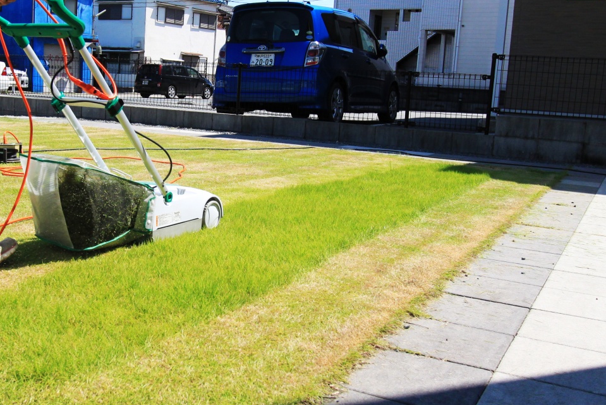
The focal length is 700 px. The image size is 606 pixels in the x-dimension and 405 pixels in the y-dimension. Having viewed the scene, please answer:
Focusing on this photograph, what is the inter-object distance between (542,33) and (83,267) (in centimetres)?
1097

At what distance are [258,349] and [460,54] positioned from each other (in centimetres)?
2463

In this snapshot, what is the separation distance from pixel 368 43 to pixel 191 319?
9779 millimetres

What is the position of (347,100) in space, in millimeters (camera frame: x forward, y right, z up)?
(11125, 677, 1608)

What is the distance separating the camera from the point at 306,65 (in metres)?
10.4

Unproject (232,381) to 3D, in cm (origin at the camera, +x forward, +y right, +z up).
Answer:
(204, -21, -52)

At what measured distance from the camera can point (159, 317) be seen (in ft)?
8.01

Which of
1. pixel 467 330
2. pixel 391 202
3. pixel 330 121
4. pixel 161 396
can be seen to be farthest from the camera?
pixel 330 121

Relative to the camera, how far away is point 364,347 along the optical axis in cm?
245

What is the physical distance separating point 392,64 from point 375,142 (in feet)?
62.1

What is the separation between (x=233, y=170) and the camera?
6634 mm

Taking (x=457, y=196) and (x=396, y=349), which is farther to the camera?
(x=457, y=196)

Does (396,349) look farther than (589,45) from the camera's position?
No

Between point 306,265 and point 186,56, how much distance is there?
37.7 metres

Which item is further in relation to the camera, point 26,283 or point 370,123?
point 370,123

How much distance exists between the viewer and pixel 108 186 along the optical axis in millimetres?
3099

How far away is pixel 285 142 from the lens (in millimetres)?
10428

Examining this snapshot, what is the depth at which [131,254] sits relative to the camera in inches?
125

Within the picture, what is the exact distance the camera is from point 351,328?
2.59 meters

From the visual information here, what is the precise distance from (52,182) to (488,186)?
4502 millimetres

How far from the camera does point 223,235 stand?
3672mm

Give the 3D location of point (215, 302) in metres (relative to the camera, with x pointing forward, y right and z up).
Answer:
(2.67, -0.34, -0.38)

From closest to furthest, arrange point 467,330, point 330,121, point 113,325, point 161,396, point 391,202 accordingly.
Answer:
point 161,396 < point 113,325 < point 467,330 < point 391,202 < point 330,121
